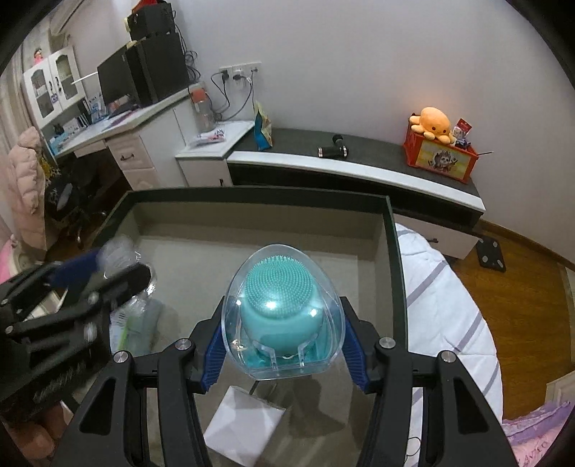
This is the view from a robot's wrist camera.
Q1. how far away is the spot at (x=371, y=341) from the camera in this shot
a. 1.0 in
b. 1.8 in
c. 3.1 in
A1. c. 3.1 in

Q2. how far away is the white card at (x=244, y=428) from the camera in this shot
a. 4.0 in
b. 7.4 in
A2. a. 4.0 in

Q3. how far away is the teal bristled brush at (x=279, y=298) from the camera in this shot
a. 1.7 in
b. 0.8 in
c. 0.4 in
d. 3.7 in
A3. d. 3.7 in

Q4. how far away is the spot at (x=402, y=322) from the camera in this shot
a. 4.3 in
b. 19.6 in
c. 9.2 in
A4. a. 4.3 in

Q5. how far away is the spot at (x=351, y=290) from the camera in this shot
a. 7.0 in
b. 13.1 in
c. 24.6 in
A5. a. 7.0 in

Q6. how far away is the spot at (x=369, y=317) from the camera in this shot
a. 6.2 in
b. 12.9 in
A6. a. 6.2 in

